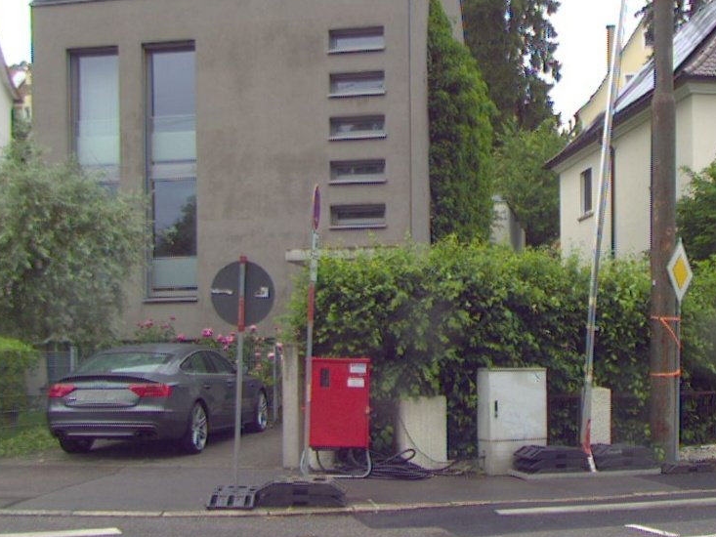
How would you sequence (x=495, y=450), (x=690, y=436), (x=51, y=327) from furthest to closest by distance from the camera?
(x=51, y=327) > (x=690, y=436) > (x=495, y=450)

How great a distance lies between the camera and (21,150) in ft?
55.1

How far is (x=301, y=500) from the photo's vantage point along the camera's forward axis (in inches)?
346

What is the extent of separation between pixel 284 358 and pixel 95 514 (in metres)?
3.54

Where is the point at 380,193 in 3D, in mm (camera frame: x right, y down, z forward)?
(450, -1362, 18606)

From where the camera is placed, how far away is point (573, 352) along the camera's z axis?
1231cm

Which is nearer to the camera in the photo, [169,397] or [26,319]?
[169,397]

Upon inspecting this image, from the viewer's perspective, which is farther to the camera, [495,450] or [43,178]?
[43,178]

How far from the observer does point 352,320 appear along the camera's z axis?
447 inches

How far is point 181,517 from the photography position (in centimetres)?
814

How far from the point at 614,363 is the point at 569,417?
905 mm

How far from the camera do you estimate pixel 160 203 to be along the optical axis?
74.7ft

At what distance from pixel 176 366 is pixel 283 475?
3.69 meters

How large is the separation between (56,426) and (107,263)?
4.18 metres

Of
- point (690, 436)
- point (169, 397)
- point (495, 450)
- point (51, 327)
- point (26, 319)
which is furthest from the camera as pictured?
point (26, 319)

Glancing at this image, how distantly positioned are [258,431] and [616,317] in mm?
5517

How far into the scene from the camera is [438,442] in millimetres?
11231

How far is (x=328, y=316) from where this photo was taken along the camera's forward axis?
11.5 m

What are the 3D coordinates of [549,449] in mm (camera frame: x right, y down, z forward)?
(2231, 2027, 10944)

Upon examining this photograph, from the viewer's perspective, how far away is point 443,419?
11.5 m

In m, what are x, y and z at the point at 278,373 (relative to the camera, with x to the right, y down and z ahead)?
(-0.91, 1.19, 11.27)

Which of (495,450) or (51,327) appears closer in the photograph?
(495,450)

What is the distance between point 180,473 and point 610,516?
4.52 metres
